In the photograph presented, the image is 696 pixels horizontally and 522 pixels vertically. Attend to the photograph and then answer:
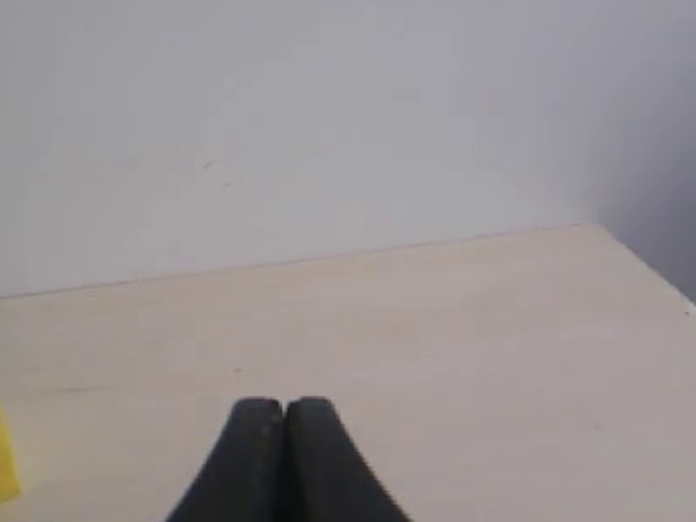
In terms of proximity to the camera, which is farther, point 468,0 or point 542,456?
point 468,0

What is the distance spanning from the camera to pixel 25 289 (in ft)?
2.243

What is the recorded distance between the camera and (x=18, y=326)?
25.22 inches

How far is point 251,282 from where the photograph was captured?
69.4 cm

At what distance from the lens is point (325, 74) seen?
0.644 meters

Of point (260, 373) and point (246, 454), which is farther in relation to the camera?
point (260, 373)

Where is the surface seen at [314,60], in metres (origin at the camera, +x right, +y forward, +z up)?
(-0.025, 0.636, 0.149)

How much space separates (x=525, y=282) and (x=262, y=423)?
0.605 m

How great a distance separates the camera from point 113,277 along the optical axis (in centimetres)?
69.7

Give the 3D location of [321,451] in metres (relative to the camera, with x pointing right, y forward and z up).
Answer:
(-0.003, 0.099, -0.022)

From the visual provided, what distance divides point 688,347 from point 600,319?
6.0cm

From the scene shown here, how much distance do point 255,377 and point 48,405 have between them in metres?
0.138

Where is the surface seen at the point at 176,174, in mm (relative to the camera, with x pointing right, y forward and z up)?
(-133, 660, 67)

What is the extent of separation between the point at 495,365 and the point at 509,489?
0.374ft

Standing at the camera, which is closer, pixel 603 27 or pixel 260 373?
pixel 260 373

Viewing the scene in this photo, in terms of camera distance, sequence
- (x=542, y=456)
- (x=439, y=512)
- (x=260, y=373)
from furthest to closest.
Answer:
(x=260, y=373)
(x=542, y=456)
(x=439, y=512)

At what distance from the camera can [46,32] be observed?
0.578 meters

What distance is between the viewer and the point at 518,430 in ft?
1.795

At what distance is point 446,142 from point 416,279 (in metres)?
0.113

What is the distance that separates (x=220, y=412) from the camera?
1.834ft

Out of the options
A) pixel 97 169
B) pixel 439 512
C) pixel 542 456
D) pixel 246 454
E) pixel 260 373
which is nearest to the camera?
pixel 246 454

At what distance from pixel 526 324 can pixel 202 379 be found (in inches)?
9.35

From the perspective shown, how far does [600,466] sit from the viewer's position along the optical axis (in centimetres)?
52.2
